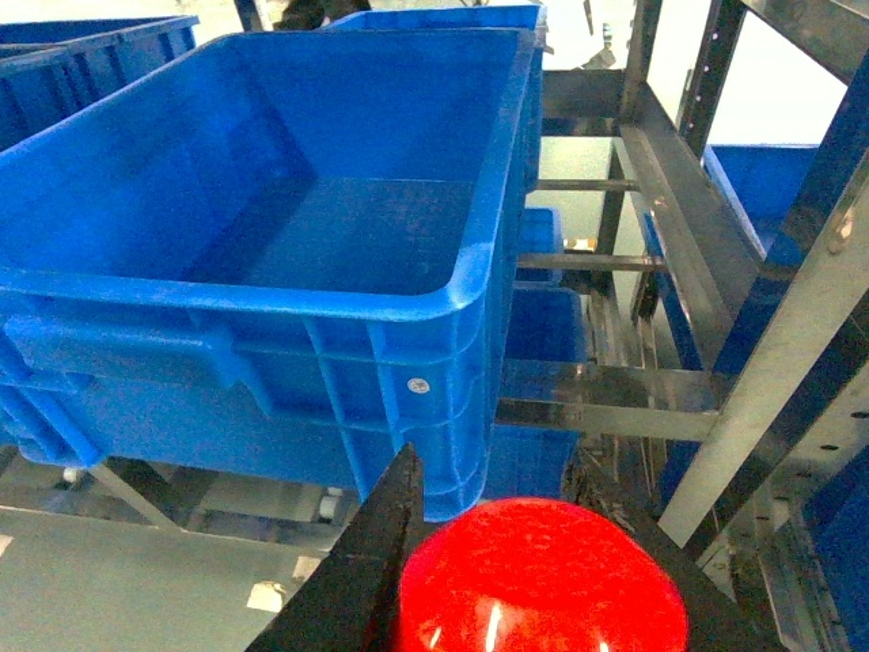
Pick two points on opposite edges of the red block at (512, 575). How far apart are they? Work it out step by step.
Actual span ≈ 3.2 cm
Edge pixels: (402, 575), (667, 575)
Span in pixels = 667 - 402 = 265 px
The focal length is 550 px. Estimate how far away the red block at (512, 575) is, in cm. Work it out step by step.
Distance = focal length × actual span / span in pixels = 550 × 3.2 / 265 = 6.6 cm
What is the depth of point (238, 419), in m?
0.286
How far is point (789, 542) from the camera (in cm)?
65.6
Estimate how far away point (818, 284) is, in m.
0.287
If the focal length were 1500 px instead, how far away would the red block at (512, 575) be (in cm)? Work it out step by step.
Distance = focal length × actual span / span in pixels = 1500 × 3.2 / 265 = 18.1 cm
